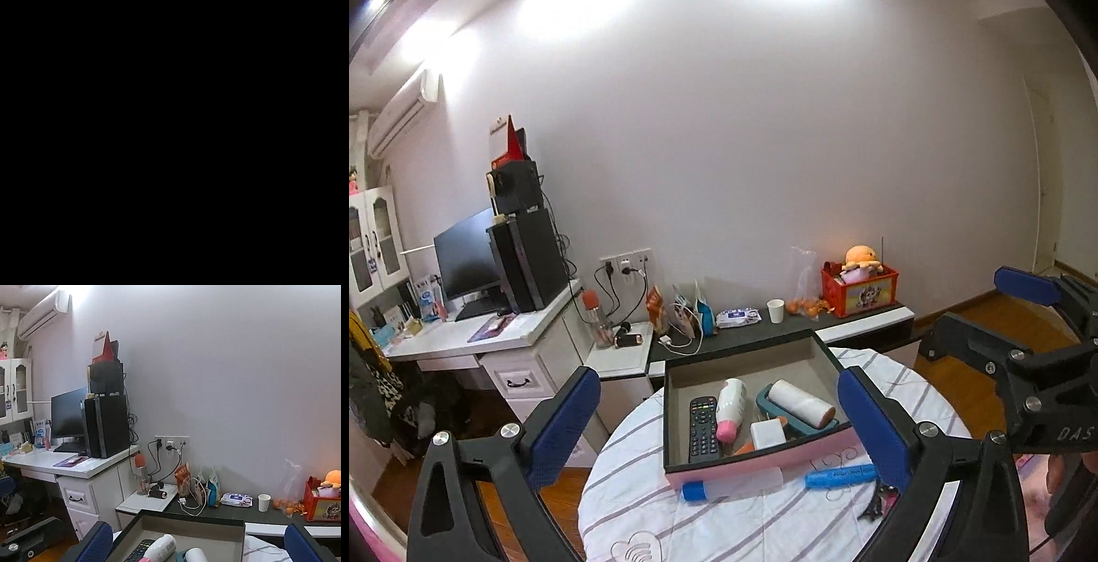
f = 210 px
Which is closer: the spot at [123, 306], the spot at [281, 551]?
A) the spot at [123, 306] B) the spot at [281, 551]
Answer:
B) the spot at [281, 551]
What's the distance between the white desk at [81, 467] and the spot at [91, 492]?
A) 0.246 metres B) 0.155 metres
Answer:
B) 0.155 metres
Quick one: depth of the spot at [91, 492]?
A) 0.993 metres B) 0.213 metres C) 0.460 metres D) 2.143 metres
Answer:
A) 0.993 metres
